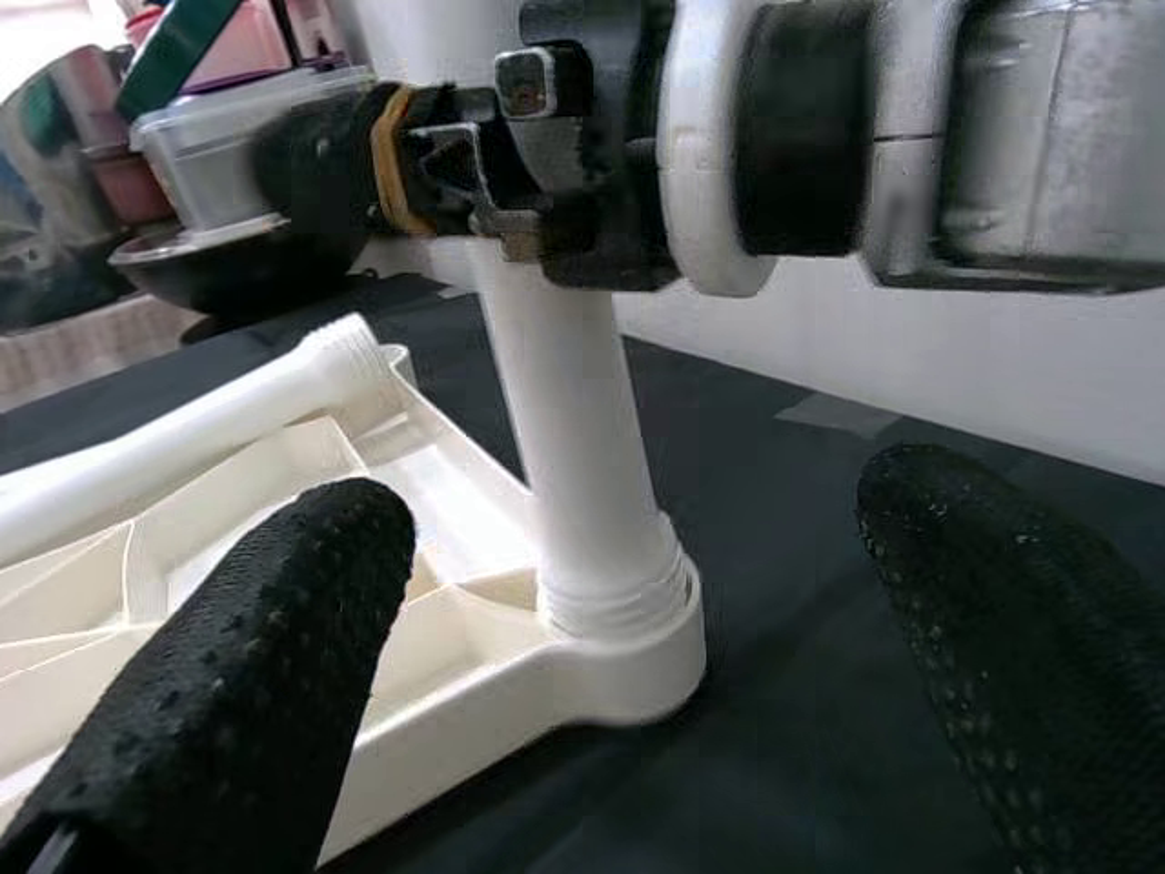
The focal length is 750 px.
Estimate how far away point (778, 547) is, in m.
0.29
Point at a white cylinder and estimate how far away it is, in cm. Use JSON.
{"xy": [612, 581], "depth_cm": 21.3}
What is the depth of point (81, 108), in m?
1.02
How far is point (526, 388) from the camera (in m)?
0.19
